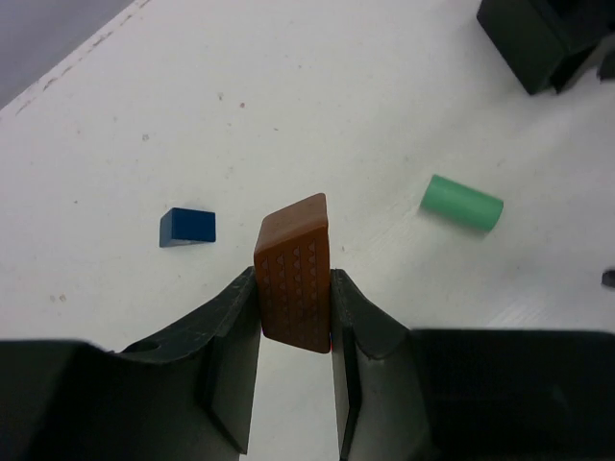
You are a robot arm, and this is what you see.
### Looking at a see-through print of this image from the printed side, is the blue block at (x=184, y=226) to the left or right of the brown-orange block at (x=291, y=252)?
left

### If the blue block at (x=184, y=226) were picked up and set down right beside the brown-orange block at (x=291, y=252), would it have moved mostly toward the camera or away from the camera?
toward the camera

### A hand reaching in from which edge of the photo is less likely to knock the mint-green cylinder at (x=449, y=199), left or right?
left

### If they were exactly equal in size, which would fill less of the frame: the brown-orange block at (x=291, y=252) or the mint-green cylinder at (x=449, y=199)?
the mint-green cylinder

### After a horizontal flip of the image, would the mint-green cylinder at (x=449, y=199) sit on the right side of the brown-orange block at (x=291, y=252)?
no

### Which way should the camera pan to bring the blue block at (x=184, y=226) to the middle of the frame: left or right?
left

